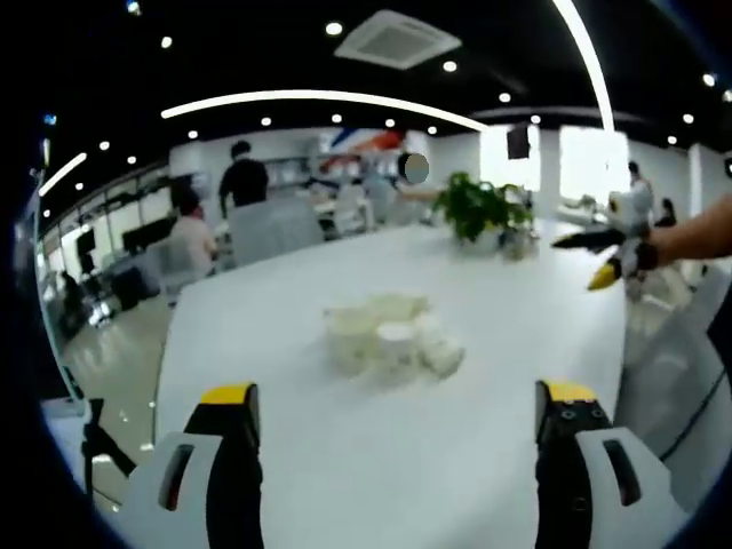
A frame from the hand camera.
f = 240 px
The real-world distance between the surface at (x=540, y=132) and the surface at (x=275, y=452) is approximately 21.1 ft.
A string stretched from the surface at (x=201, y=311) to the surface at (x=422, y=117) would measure 23.8 ft.
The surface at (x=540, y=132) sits 13.3 ft from the camera.
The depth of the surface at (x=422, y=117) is 19.1 ft.
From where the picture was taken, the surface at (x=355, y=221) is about 9.5 ft away.
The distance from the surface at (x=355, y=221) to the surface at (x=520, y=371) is 9.2 ft.
